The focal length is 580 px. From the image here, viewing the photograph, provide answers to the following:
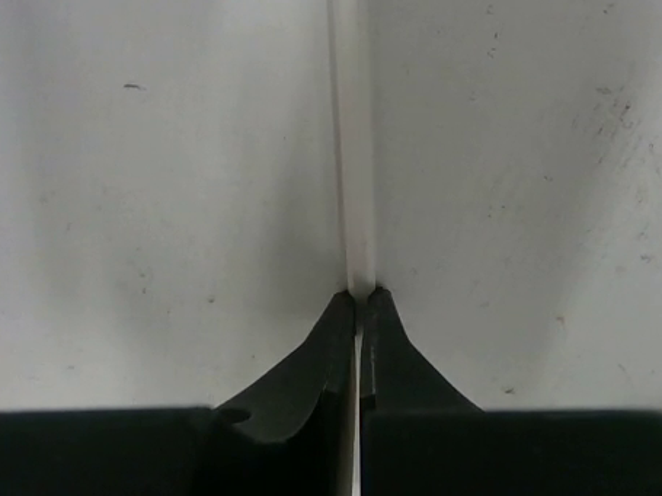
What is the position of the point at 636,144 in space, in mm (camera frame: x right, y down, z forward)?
(64, -22, 114)

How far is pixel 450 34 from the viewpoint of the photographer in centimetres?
10.5

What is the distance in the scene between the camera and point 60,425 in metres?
0.035

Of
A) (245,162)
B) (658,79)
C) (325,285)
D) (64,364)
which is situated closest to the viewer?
(658,79)

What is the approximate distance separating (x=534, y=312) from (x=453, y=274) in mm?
26

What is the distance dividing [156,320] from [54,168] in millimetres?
50

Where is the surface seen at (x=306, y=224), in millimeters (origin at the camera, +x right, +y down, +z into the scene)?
(-6, -6, 137)

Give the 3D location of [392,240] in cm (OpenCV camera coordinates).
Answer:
(1.5, -0.2, 13.8)

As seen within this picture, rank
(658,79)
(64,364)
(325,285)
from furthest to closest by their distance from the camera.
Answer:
(64,364) → (325,285) → (658,79)

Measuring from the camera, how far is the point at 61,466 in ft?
0.110

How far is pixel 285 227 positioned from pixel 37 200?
5.9 cm

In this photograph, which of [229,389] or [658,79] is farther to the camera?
[229,389]

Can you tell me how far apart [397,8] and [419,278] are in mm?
67

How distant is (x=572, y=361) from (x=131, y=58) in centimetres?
13.6

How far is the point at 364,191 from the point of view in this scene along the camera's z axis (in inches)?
5.03

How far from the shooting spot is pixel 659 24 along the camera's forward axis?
0.098 metres

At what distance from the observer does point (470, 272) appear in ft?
0.465

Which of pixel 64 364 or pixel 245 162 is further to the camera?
pixel 64 364

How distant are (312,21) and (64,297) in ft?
0.340

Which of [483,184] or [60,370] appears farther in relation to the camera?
[60,370]

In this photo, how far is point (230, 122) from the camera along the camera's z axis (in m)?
0.122

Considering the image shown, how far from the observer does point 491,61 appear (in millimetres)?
107

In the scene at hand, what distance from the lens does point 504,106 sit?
113 millimetres
